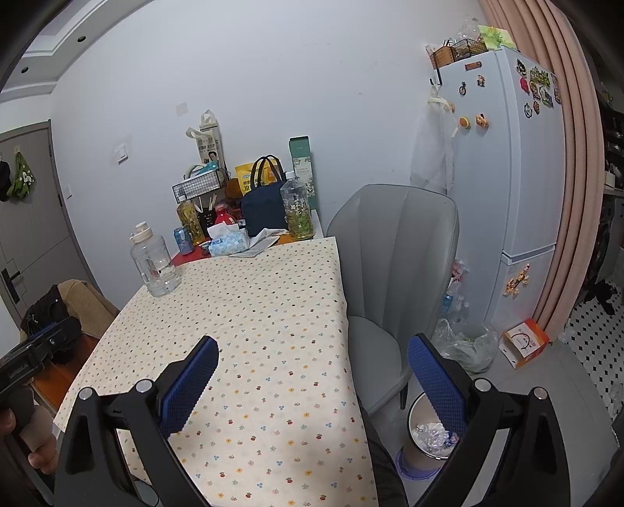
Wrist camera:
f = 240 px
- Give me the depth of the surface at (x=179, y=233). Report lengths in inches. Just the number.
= 34.2
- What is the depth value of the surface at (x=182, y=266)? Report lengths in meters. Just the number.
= 0.797
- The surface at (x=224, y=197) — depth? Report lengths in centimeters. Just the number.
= 108.4
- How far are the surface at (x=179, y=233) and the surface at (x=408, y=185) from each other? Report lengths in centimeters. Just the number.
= 113.1
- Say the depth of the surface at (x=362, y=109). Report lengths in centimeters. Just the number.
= 96.1
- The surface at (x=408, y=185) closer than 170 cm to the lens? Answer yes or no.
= yes
